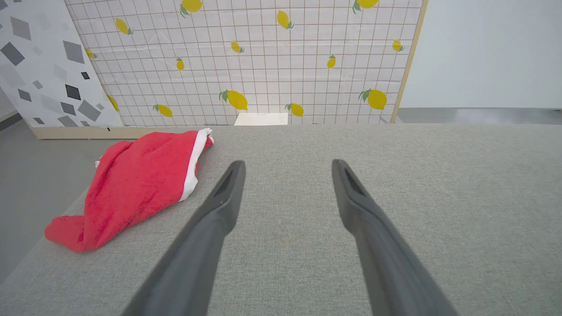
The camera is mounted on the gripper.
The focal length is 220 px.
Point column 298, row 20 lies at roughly 73.7cm from the camera.
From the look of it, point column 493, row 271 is 20.2cm from the camera.
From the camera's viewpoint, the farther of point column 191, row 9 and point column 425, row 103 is point column 425, row 103.
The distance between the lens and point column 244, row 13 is 72.7cm.
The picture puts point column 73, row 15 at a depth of 74.2cm.
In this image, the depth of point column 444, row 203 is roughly 26.5cm.
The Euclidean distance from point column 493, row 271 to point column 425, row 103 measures 110.7cm.
